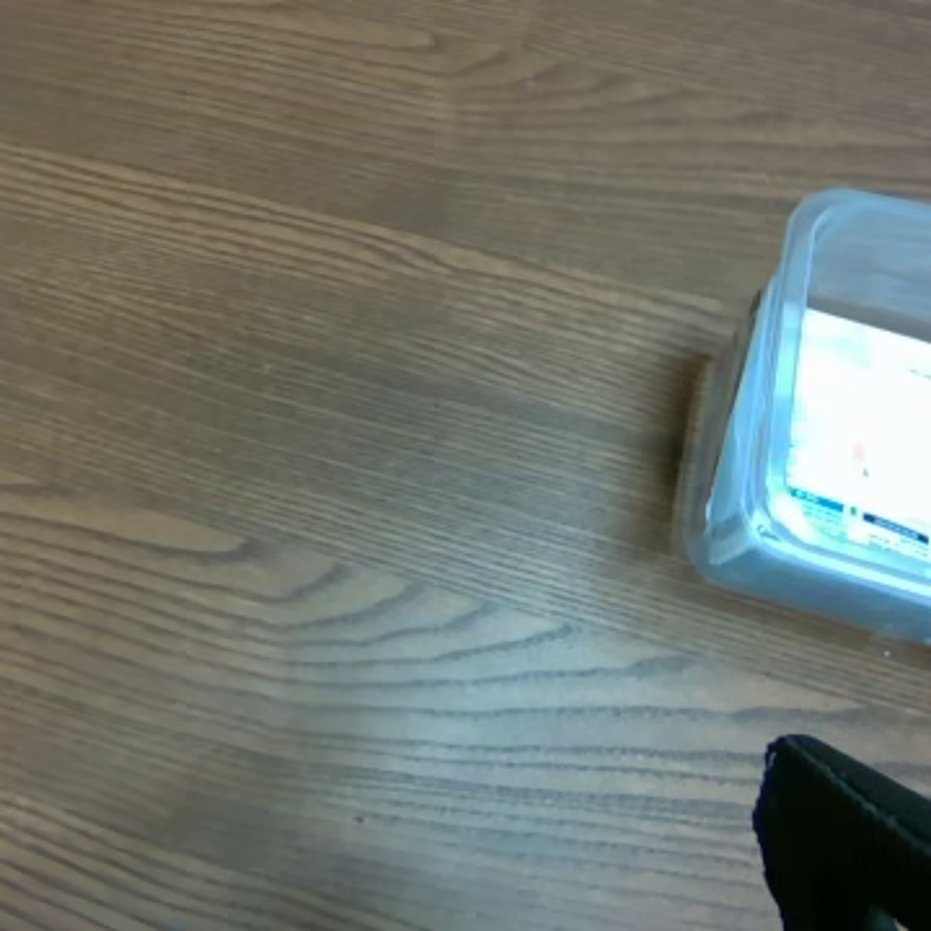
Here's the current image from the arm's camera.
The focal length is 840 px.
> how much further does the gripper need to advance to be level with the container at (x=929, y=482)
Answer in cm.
20.8
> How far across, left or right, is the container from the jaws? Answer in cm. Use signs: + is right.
21.6
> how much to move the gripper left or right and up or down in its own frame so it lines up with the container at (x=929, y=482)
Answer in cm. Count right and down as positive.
[21.6, 7.0]
